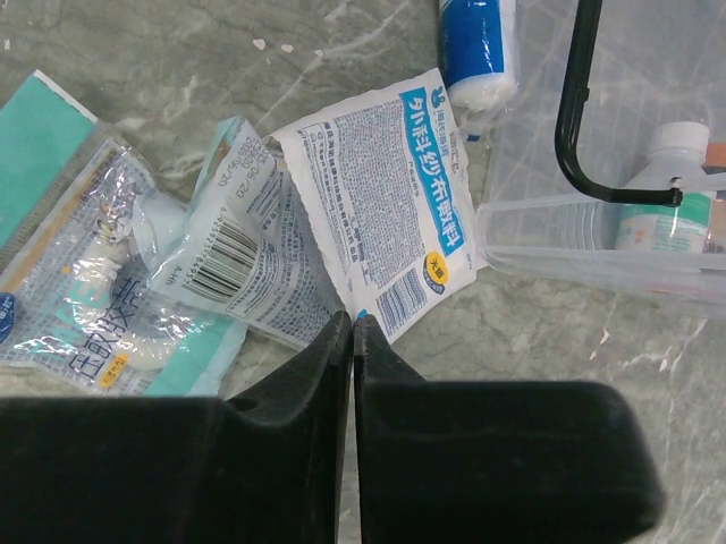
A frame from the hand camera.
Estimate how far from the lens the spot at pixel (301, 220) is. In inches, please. 6.0 in
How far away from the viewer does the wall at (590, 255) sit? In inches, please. 6.6 in
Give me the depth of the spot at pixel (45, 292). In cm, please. 13.0 cm
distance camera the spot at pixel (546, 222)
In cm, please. 18.4 cm
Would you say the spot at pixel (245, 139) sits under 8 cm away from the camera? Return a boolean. false
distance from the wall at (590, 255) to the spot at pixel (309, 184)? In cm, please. 10.8 cm
